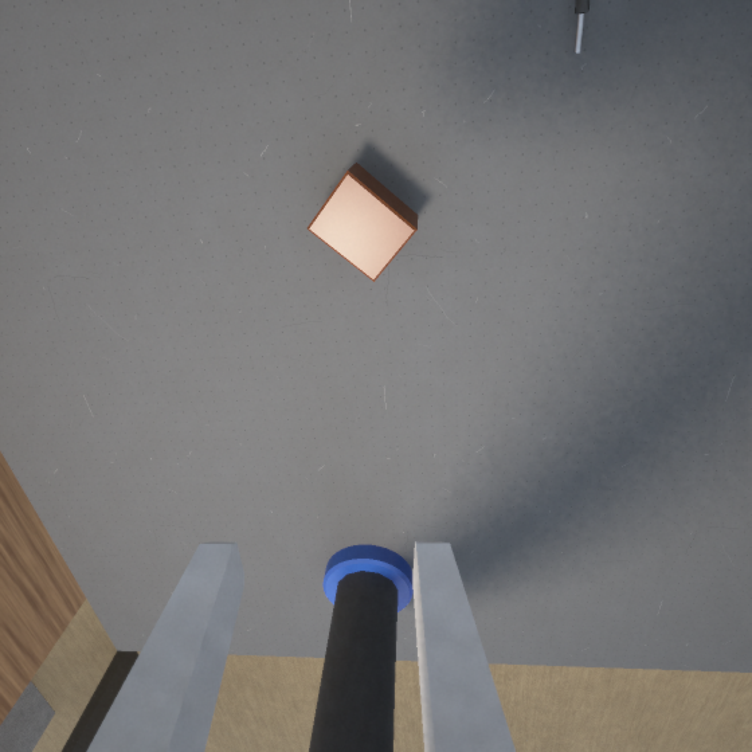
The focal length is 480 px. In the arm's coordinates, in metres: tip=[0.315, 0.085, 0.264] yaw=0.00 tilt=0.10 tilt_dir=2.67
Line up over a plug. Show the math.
Plug: at (580, 12)
Going straight down, the gripper lands at: (389, 261)
Offset right in the picture ≈ 0.098 m
Offset up in the picture ≈ 0.123 m
Picture right, in the arm's axes = (cos(yaw), sin(yaw)) = (cos(0.00), sin(0.00)) = (1.000, 0.000)
Picture up, in the arm's axes = (-sin(yaw), cos(yaw)) = (0.000, 1.000)
Move = offset right × picture right + offset up × picture up = 0.098 × (1.000, 0.000) + 0.123 × (0.000, 1.000) = (0.098, 0.123) m
New position = tip + move = (0.315, 0.085) + (0.098, 0.123) = (0.413, 0.208) m
Length of the move = √(0.098² + 0.123²) = 0.157 m
Lined up already (within 0.02 m)? 0.157 ≥ 0.02, so no
